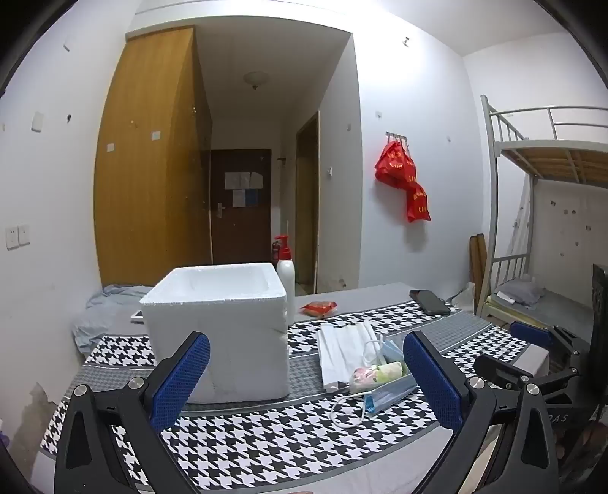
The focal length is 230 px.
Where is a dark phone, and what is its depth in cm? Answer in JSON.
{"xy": [431, 304], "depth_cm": 56.8}
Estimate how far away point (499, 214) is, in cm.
171.9
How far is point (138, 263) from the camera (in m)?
1.236
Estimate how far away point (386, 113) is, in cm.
138.1
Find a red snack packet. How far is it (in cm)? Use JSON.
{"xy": [315, 309], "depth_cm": 55.3}
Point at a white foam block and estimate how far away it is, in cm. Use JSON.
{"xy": [237, 304], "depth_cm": 25.2}
